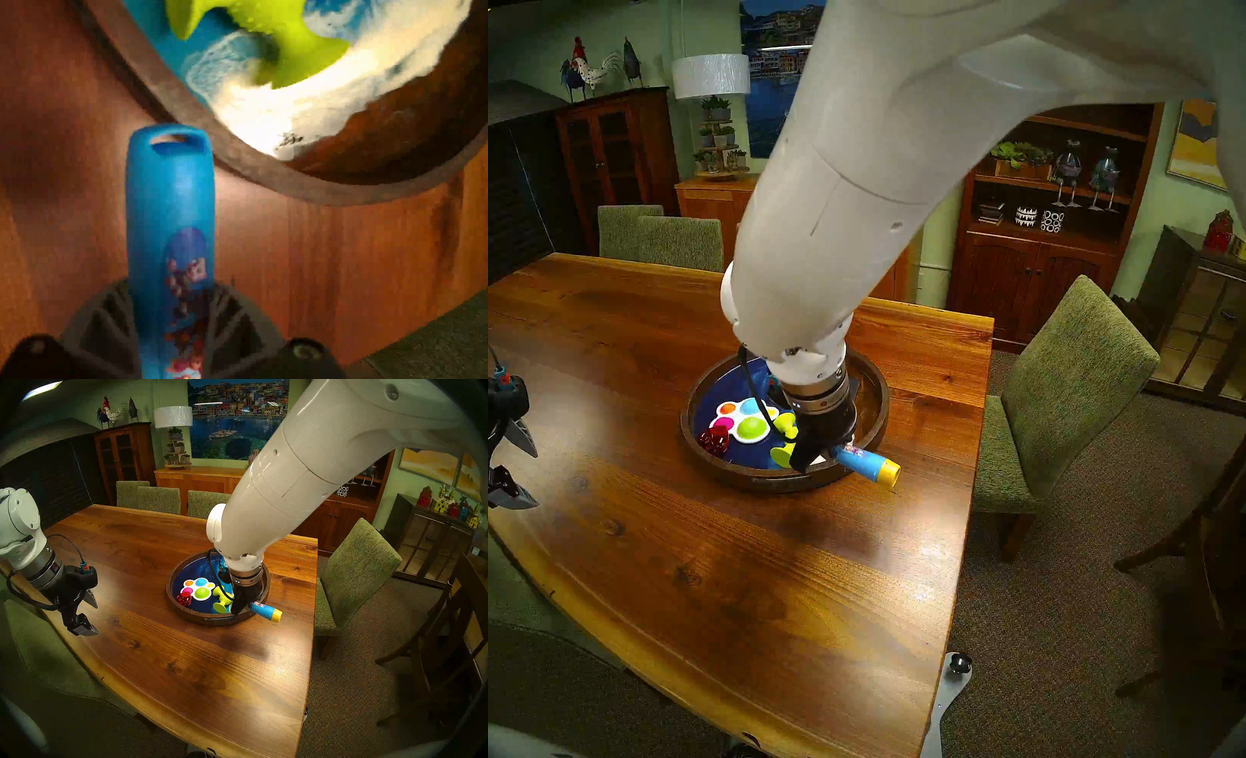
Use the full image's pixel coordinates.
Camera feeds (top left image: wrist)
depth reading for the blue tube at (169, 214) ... 10 cm.
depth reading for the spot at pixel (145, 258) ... 10 cm.
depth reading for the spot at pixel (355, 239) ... 30 cm.
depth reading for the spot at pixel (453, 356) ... 57 cm.
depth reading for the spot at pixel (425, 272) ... 36 cm.
